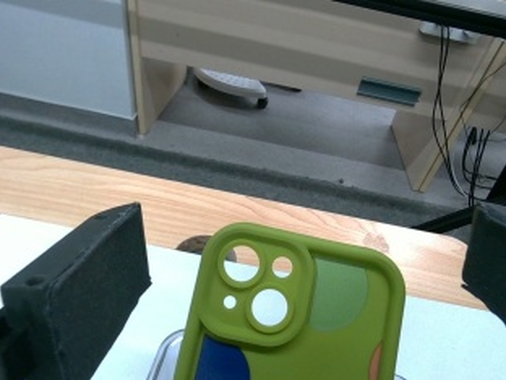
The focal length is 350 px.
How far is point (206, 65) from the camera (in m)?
1.249
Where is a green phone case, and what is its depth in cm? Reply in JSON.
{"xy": [289, 325], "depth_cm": 12.9}
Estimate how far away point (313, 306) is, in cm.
13.2
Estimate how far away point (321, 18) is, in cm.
110.7
